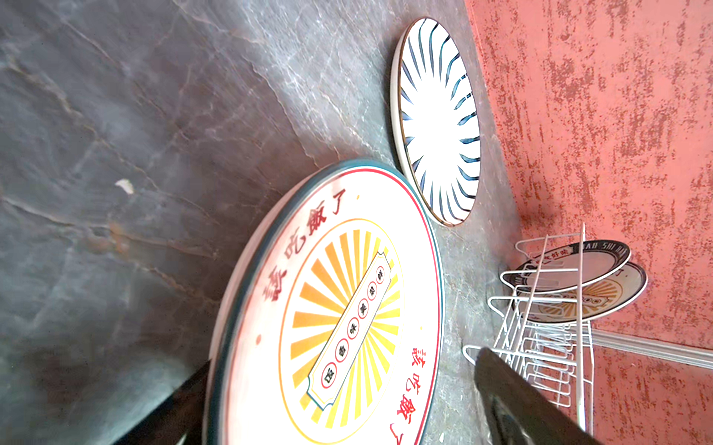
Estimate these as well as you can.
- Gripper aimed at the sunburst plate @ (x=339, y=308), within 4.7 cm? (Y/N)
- Y
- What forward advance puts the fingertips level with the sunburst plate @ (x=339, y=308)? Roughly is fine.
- 6 cm
